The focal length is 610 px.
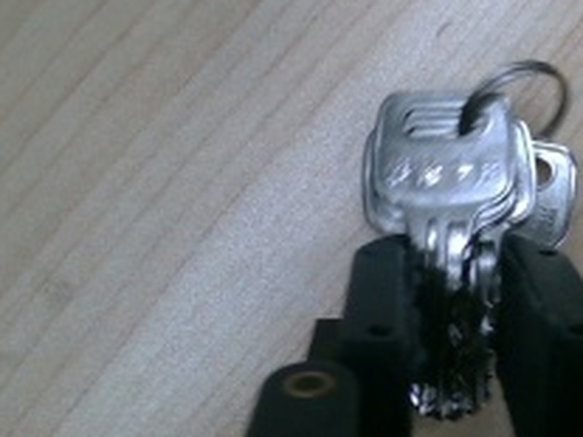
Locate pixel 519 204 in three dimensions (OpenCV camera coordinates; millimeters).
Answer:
(34, -2, 87)

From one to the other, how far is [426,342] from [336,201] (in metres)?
0.034

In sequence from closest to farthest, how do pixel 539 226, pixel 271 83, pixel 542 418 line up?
pixel 542 418 → pixel 539 226 → pixel 271 83

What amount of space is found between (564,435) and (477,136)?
4.4cm

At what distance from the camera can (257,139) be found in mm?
116

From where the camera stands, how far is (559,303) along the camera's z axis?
0.071 m

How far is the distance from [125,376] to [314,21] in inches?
2.92

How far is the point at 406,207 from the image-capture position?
0.091 metres

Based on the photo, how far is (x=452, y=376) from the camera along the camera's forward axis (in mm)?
88

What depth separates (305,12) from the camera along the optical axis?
0.381ft

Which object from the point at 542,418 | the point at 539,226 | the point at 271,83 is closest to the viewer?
the point at 542,418

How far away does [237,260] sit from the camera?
0.115 metres

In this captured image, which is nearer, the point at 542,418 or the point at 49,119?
the point at 542,418

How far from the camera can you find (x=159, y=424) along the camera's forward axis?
0.380 ft

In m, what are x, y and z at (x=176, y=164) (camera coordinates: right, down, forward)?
(-0.021, -0.010, 0.118)

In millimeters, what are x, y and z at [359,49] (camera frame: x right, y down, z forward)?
(13, -31, 114)

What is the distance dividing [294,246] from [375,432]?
4.7 centimetres

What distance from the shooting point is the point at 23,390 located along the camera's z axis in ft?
0.396

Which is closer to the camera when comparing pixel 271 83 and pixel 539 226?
pixel 539 226

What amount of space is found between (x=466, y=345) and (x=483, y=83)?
0.049 metres

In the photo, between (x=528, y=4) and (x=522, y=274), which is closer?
(x=522, y=274)

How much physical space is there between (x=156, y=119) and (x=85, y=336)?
42 millimetres

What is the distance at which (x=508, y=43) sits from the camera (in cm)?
10.9
